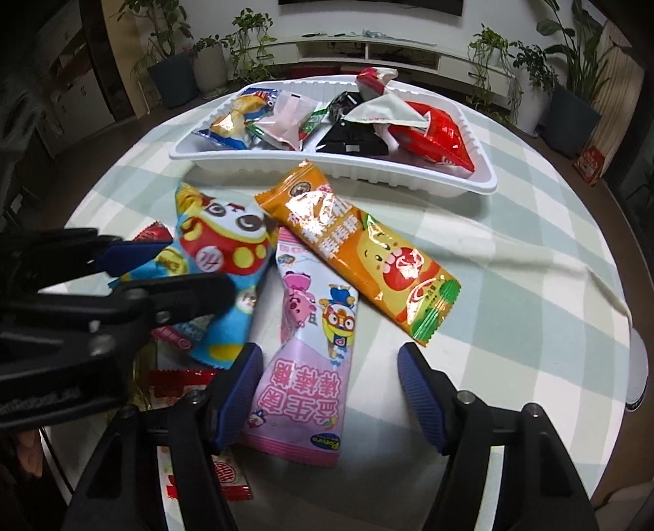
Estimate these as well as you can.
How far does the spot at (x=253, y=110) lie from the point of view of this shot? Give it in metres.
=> About 0.216 m
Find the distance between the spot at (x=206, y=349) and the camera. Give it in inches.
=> About 4.1 in
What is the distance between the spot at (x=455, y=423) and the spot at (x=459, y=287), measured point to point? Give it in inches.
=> About 3.5 in
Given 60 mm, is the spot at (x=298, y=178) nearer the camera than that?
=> No
